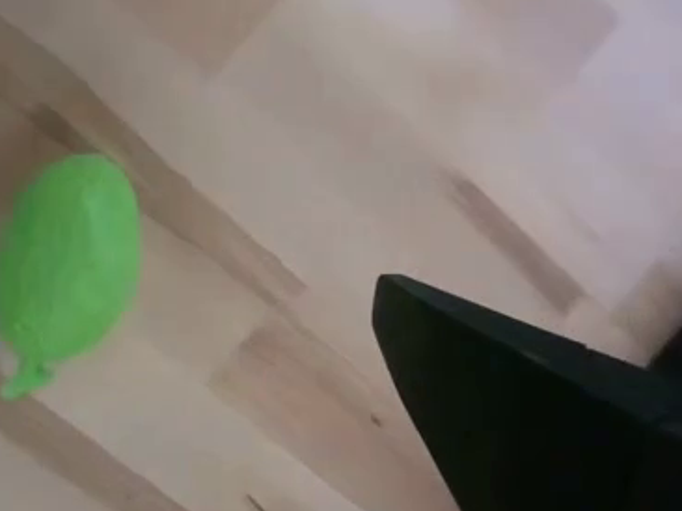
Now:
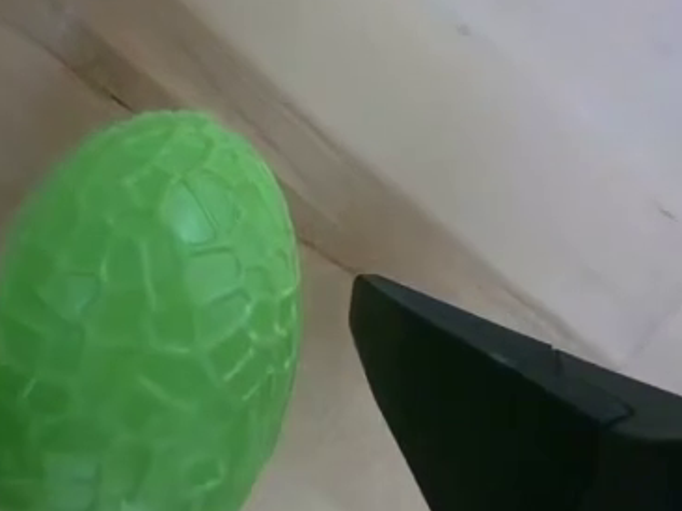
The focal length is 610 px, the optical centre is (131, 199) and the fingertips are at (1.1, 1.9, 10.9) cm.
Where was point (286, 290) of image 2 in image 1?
[136, 235]
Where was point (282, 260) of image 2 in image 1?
[133, 221]
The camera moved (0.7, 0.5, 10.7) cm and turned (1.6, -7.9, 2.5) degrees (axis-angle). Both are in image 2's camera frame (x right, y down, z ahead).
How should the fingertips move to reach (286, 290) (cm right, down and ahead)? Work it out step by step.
Same point in image 1: (136, 235)
Lens distortion: small
Corrected for the turn = (136, 235) rotated by (-1.6, 7.9, -2.5) degrees = (223, 251)
Parallax in x = 223 - 286 = -63 px
Pixels from centre = 223 - 131 = 92 px
Depth = (focal length * move right - pixels from centre * move ahead) / parallax = (610 * 0.7 - 92 * 10.7) / (-63) = (427 - 984.4) / (-63) = -557.4 / (-63) = 8.8 cm
Right of the camera = (x - centre x) * depth / focal length = (286 - 131) * 8.8 / 610 = 2.2 cm
Down from the camera = (y - centre y) * depth / focal length = (290 - 199) * 8.8 / 610 = 1.3 cm
From the fingertips = (right, down, depth) - fingertips = (2.2, 1.3, 8.8) - (1.1, 1.9, 10.9) = (1.1, -0.6, -2.1) cm
Between the fingers? maybe
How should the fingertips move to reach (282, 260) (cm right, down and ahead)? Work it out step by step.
Same point in image 1: (133, 221)
Lens distortion: small
Corrected for the turn = (133, 221) rotated by (-1.6, 7.9, -2.5) degrees = (219, 236)
Parallax in x = 219 - 282 = -63 px
Pixels from centre = 219 - 131 = 88 px
Depth = (focal length * move right - pixels from centre * move ahead) / parallax = (610 * 0.7 - 88 * 10.7) / (-63) = (427 - 941.6) / (-63) = -514.6 / (-63) = 8.2 cm
Right of the camera = (x - centre x) * depth / focal length = (282 - 131) * 8.2 / 610 = 2.0 cm
Down from the camera = (y - centre y) * depth / focal length = (260 - 199) * 8.2 / 610 = 0.8 cm
From the fingertips = (right, down, depth) - fingertips = (2.0, 0.8, 8.2) - (1.1, 1.9, 10.9) = (0.9, -1.1, -2.7) cm
Between the fingers? no
